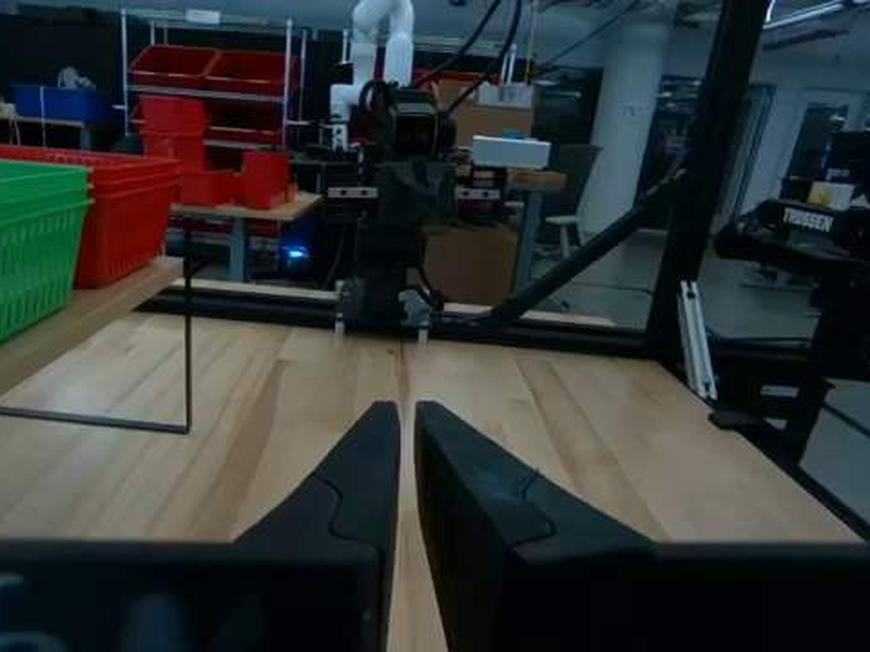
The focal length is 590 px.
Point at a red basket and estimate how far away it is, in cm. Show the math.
Location: (169, 66)
Edges: (133, 63), (207, 69)
Span in the image = sqrt((207 - 133)^2 + (69 - 63)^2) = 74 px
True span: about 59.8 cm
Distance = focal length * true span / span in the image = 590 * 59.8 / 74 = 476.8 cm
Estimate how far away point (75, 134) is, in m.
4.633
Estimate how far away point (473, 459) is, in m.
0.081
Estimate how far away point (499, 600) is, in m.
0.065
